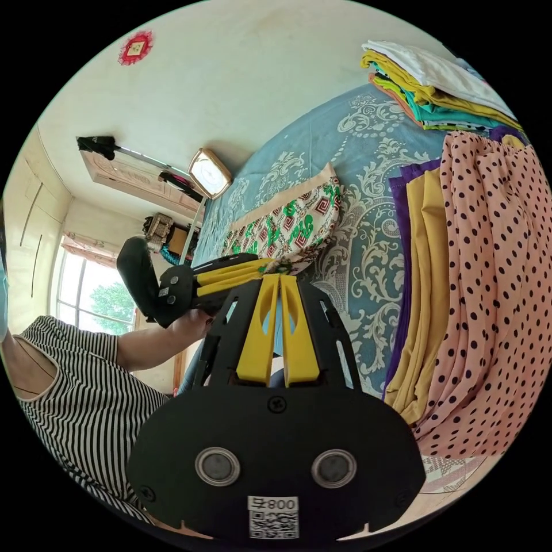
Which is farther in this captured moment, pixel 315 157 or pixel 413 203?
pixel 315 157

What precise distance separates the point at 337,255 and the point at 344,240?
33 mm

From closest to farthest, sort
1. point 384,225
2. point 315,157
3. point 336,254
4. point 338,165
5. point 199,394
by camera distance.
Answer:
point 199,394, point 384,225, point 336,254, point 338,165, point 315,157

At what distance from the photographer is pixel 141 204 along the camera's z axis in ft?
6.335

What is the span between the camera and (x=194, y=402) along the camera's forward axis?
42 mm

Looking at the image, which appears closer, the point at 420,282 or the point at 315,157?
the point at 420,282

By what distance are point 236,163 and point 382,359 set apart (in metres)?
1.428

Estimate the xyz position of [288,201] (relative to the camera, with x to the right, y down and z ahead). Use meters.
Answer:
(0.033, -0.245, 0.458)

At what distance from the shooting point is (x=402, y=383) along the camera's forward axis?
0.130 m

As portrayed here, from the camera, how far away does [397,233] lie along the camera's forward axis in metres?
0.220

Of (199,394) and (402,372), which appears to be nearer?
(199,394)

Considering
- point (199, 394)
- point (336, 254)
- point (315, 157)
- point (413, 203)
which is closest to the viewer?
point (199, 394)

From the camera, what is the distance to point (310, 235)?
352 mm

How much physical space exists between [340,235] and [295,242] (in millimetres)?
116

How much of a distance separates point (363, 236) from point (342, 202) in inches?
4.32

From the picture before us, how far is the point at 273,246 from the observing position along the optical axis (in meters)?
0.462

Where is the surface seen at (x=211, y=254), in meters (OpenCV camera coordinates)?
(-0.421, -0.171, 0.958)

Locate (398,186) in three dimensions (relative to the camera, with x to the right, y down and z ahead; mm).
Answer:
(209, -165, 204)

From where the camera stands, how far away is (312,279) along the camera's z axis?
33.2 centimetres

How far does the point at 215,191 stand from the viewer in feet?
4.121

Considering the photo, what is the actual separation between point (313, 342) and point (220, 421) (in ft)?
0.169

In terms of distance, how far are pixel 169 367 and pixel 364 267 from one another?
180.28 inches

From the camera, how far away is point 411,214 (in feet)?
0.595
